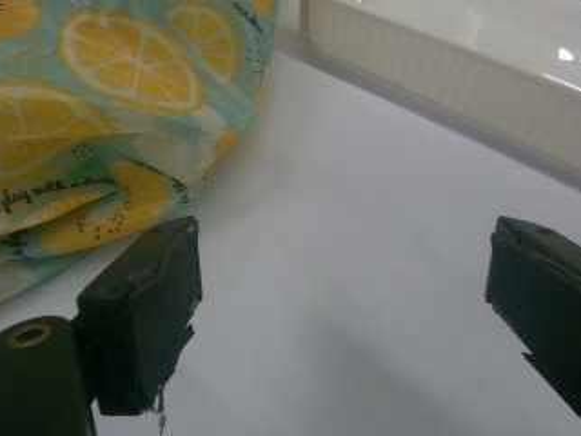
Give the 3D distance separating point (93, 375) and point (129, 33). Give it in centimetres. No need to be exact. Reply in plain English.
The vector from point (93, 375) to point (129, 33) has a length of 13 cm.
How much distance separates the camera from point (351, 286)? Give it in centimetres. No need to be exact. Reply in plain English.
Point (351, 286) appears at a camera distance of 16 cm.
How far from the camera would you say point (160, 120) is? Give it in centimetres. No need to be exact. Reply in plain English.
The depth of point (160, 120) is 14 cm.
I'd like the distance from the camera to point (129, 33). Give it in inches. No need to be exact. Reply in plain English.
Seen from the camera, point (129, 33) lies at a depth of 6 in.
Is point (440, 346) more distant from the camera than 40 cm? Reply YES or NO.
NO
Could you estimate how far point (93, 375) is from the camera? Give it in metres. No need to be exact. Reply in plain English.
The distance from the camera to point (93, 375) is 0.07 m.
